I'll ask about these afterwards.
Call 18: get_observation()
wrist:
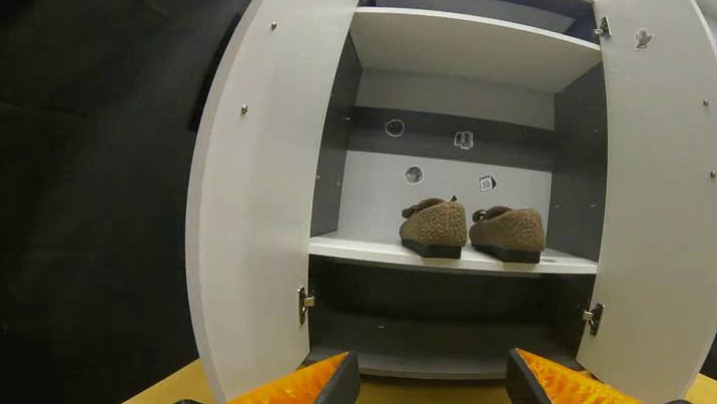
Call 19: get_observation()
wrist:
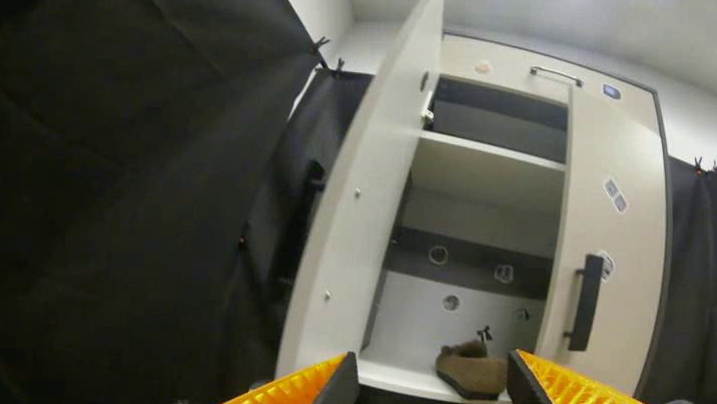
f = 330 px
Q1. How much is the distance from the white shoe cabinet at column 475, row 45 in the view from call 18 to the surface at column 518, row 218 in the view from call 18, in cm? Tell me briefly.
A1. 38.4 centimetres

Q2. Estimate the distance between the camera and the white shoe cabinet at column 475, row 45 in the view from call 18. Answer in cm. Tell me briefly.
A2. About 50.5 centimetres from the camera.

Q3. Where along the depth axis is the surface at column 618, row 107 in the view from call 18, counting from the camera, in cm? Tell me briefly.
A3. 34.3 centimetres from the camera.

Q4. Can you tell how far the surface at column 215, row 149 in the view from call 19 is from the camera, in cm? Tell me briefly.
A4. Looks like 83.2 centimetres.

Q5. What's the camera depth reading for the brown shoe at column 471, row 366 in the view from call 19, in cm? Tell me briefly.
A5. 35.0 centimetres.

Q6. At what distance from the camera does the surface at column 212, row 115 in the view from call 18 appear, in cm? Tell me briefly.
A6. Roughly 19.7 centimetres from the viewpoint.

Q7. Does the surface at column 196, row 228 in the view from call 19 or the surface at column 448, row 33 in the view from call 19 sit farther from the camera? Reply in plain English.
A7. Probably the surface at column 196, row 228 in the view from call 19.

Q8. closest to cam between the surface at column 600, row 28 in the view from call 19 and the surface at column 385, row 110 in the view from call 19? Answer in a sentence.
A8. The surface at column 385, row 110 in the view from call 19 is closest.

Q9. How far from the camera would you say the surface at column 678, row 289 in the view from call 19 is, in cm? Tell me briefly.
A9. Looks like 53.2 centimetres.

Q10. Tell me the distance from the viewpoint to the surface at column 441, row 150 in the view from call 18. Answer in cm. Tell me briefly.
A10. Close to 67.9 centimetres.

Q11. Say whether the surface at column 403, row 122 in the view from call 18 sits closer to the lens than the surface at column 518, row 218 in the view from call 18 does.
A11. no

